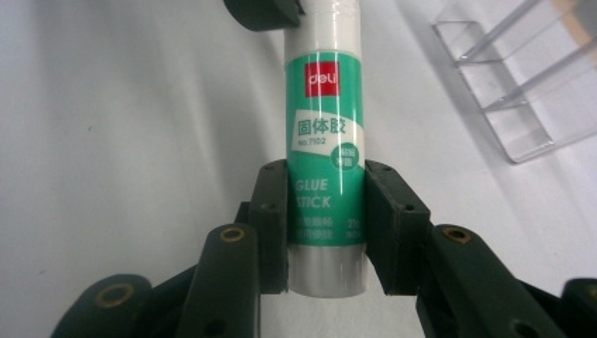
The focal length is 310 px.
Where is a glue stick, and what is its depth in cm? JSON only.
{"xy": [321, 44], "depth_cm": 8.2}
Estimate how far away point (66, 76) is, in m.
0.139
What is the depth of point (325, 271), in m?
0.076
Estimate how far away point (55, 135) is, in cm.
12.8
